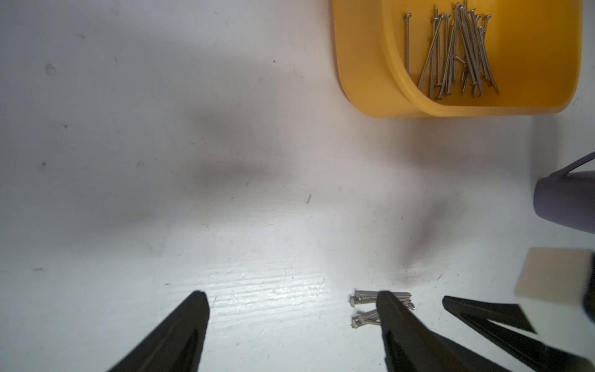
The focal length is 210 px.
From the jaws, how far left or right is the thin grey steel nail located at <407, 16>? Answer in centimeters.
For the thin grey steel nail located at <407, 16>: 10.6 cm right.
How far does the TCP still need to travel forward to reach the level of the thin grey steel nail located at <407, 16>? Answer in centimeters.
17.6 cm ahead.
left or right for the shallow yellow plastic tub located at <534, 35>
Hmm, right.
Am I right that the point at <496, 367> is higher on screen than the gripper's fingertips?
No.
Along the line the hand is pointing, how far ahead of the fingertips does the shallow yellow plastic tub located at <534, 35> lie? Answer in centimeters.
19.5 cm more.
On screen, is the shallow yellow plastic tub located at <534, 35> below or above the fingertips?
In the photo, the shallow yellow plastic tub located at <534, 35> is above the fingertips.
